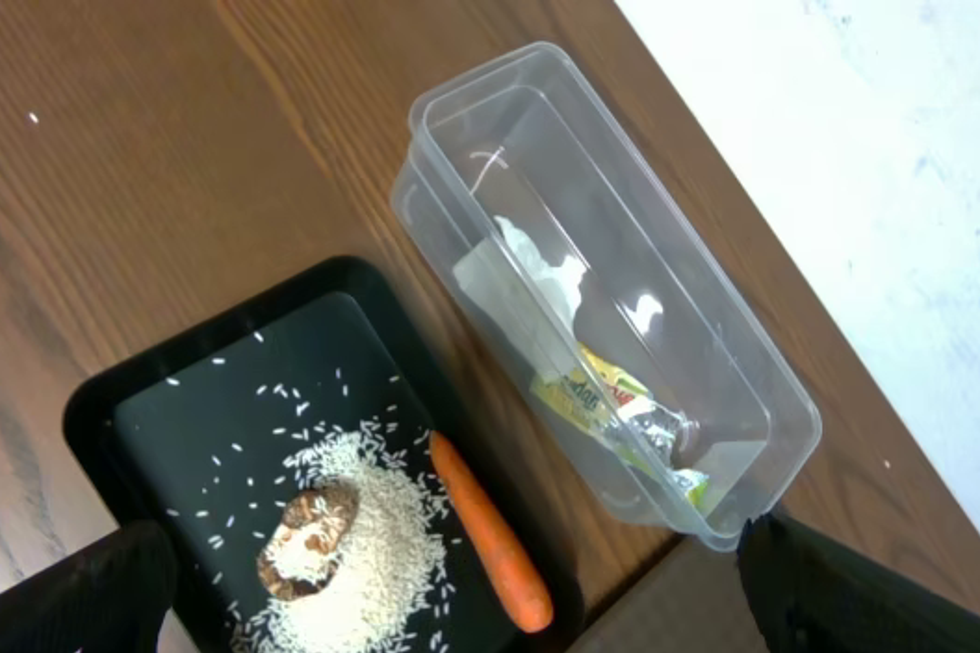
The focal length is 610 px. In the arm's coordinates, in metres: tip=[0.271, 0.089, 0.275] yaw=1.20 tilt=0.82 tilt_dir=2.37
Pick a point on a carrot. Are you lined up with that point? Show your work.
Carrot: at (518, 585)
Spot straight below the gripper: (263, 517)
Gap right in the picture ≈ 0.150 m
Gap up in the picture ≈ -0.038 m
Picture right, in the arm's axes = (cos(yaw), sin(yaw)) = (cos(1.20), sin(1.20)) = (0.362, 0.932)
Picture up, in the arm's axes = (-sin(yaw), cos(yaw)) = (-0.932, 0.362)
Move = gap right × picture right + gap up × picture up = 0.150 × (0.362, 0.932) + (-0.038) × (-0.932, 0.362) = (0.090, 0.126) m
Goal = tip + move = (0.271, 0.089) + (0.090, 0.126) = (0.361, 0.215) m
Distance to move = √(0.090² + 0.126²) = 0.155 m
Lined up (within 0.02 m)? 0.155 ≥ 0.02, so no
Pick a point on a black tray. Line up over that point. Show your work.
Black tray: at (147, 425)
Spot straight below the gripper: (263, 517)
Gap right in the picture ≈ -0.068 m
Gap up in the picture ≈ 0.049 m
Picture right, in the arm's axes = (cos(yaw), sin(yaw)) = (cos(1.20), sin(1.20)) = (0.362, 0.932)
Picture up, in the arm's axes = (-sin(yaw), cos(yaw)) = (-0.932, 0.362)
Move = gap right × picture right + gap up × picture up = -0.068 × (0.362, 0.932) + 0.049 × (-0.932, 0.362) = (-0.070, -0.046) m
Goal = tip + move = (0.271, 0.089) + (-0.070, -0.046) = (0.201, 0.043) m
Distance to move = √((-0.070)² + (-0.046)²) = 0.084 m
Lined up already (within 0.02 m)? 0.084 ≥ 0.02, so no
